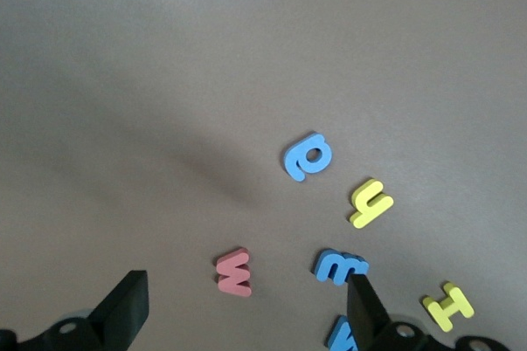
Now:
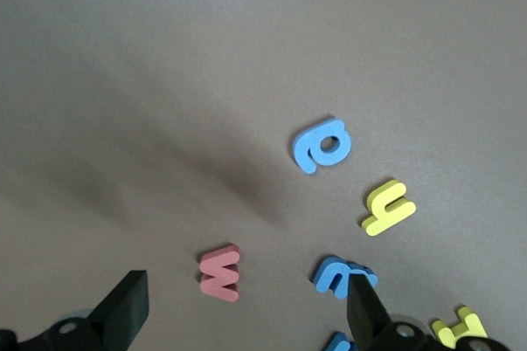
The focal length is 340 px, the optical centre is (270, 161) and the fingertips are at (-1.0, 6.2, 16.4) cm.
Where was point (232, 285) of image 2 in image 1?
[245, 282]
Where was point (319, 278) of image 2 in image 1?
[318, 269]
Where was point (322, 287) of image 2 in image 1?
[322, 277]
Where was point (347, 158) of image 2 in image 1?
[330, 165]
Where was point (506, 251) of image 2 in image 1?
[478, 230]
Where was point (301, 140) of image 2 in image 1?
[289, 154]
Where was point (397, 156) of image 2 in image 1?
[372, 159]
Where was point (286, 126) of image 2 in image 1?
[275, 142]
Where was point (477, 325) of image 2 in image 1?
[461, 297]
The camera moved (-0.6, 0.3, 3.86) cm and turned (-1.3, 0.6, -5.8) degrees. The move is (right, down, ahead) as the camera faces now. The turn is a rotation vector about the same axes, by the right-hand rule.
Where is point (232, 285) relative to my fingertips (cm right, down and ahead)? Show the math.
In image 1: (245, 282)
Lens distortion: small
Corrected for the turn = (245, 282) rotated by (1.3, -0.6, 5.8) degrees = (230, 270)
Shift in y = 270 − 285 = -15 px
Pixels from centre = 270 − 161 = 109 px
Depth = (focal length × move down − pixels from centre × move ahead) / shift = (340 × 0.3 − 109 × 3.86) / (-15) = (102 − 420.74) / (-15) = -318.74 / (-15) = 21.2 cm
Right of the camera = (x − centre x) × depth / focal length = (232 − 270) × 21.2 / 340 = -2.4 cm
Down from the camera = (y − centre y) × depth / focal length = (285 − 161) × 21.2 / 340 = 7.7 cm
From the fingertips = (right, down, depth) − fingertips = (-2.4, 7.7, 21.2) − (-1.0, 6.2, 16.4) = (-1.4, 1.5, 4.8) cm
If I closed now, would that point be between the fingertips? no
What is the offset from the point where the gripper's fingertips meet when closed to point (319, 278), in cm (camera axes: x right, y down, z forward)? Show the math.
In image 1: (318, 269)
Lens distortion: small
Corrected for the turn = (318, 269) rotated by (1.3, -0.6, 5.8) degrees = (303, 265)
Shift in x = 303 − 319 = -16 px
Pixels from centre = 303 − 270 = 33 px
Depth = (focal length × move right − pixels from centre × move ahead) / shift = (340 × (-0.6) − 33 × 3.86) / (-16) = (-204 − 127.38) / (-16) = -331.38 / (-16) = 20.7 cm
Right of the camera = (x − centre x) × depth / focal length = (319 − 270) × 20.7 / 340 = 3.0 cm
Down from the camera = (y − centre y) × depth / focal length = (278 − 161) × 20.7 / 340 = 7.1 cm
From the fingertips = (right, down, depth) − fingertips = (3.0, 7.1, 20.7) − (-1.0, 6.2, 16.4) = (4.0, 0.9, 4.3) cm
If I closed now, would that point be between the fingertips? no
